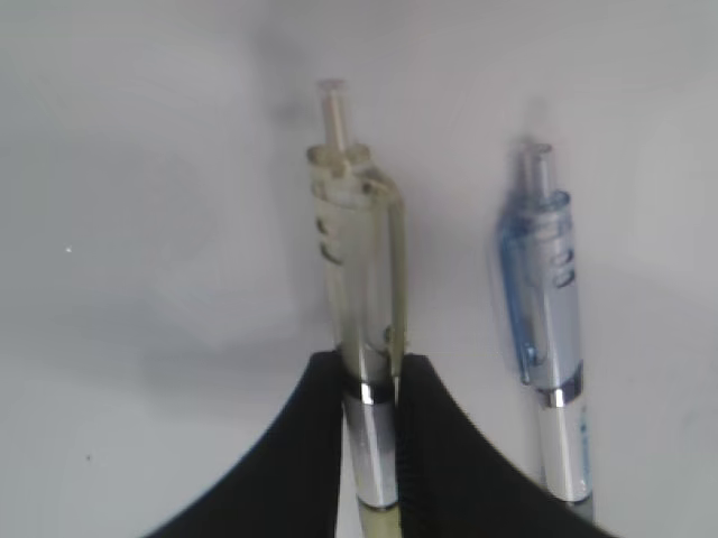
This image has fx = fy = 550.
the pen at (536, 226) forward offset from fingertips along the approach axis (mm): 14
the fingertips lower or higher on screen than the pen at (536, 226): lower
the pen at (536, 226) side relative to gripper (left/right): right
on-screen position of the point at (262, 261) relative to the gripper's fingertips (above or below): above
